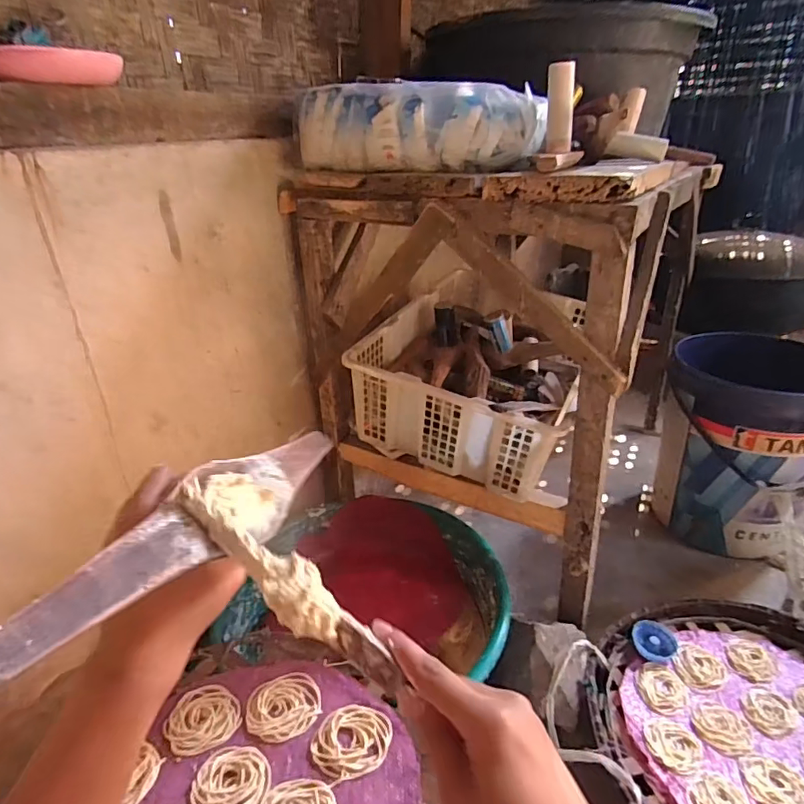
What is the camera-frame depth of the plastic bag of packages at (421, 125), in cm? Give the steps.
Edges: (296, 125), (547, 125)
Actual size across the line of sight ~ 36.9 cm
Apparent size = 547 - 296 = 251 px
Focal length ~ 530 px
Depth = focal length * actual size / apparent size = 530 * 36.9 / 251 = 77.9 cm
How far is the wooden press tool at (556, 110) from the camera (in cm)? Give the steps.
Edges: (572, 60), (553, 172)
Actual size across the line of sight ~ 15.1 cm
Apparent size = sqrt((572 - 553)**2 + (172 - 60)**2) = 114 px
Depth = focal length * actual size / apparent size = 530 * 15.1 / 114 = 70.2 cm
